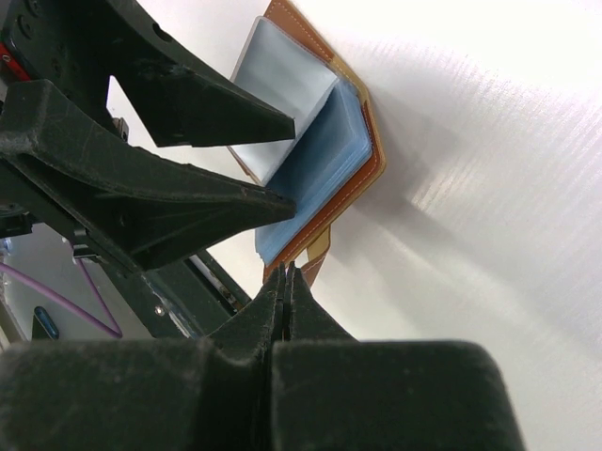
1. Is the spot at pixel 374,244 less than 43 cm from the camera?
yes
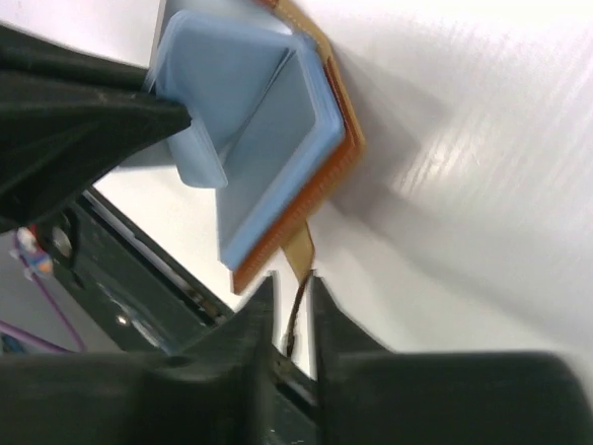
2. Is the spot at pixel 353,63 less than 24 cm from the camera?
yes
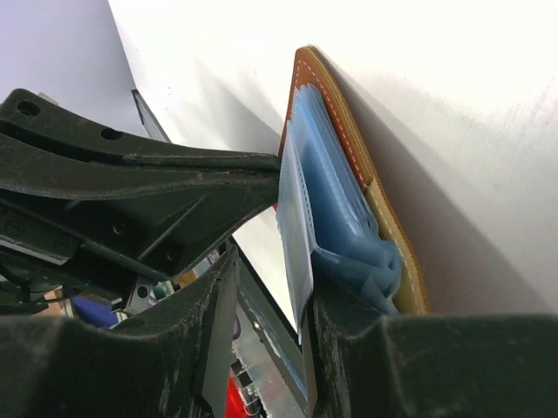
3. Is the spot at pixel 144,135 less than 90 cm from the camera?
yes
